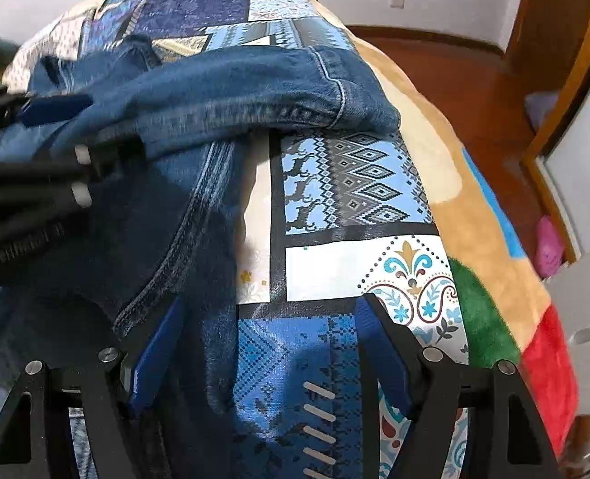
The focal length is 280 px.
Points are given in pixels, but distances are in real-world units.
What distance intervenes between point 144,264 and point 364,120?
146 millimetres

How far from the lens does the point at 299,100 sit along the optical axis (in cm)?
14.4

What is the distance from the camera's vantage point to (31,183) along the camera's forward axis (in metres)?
0.062

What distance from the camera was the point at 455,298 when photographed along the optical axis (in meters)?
0.115

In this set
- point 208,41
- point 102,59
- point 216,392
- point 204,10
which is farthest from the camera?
point 204,10

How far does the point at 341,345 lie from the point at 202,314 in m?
0.062

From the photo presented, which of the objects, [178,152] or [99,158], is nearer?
[99,158]

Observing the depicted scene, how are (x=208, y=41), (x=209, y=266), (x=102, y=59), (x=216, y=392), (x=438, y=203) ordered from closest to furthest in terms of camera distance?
1. (x=216, y=392)
2. (x=209, y=266)
3. (x=438, y=203)
4. (x=102, y=59)
5. (x=208, y=41)

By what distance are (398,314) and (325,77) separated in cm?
14.4

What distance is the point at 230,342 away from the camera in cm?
11.7

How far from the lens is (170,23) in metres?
0.333

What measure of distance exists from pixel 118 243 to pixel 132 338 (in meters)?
0.062

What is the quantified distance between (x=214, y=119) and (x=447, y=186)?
0.147 metres

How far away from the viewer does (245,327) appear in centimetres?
12.2

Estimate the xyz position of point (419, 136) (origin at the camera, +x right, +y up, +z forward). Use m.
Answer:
(0.089, 0.071, 0.174)

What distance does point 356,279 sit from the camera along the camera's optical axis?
12.4cm

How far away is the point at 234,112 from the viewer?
0.457 ft

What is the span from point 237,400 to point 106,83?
300 mm

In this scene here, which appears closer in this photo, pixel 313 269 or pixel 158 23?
pixel 313 269

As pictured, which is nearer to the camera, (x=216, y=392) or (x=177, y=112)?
(x=216, y=392)

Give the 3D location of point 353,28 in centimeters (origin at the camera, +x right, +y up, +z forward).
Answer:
(36.1, 116.6, 121.0)

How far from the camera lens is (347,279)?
12.5 centimetres

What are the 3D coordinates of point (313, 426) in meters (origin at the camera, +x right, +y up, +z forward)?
(0.010, -0.080, 0.100)
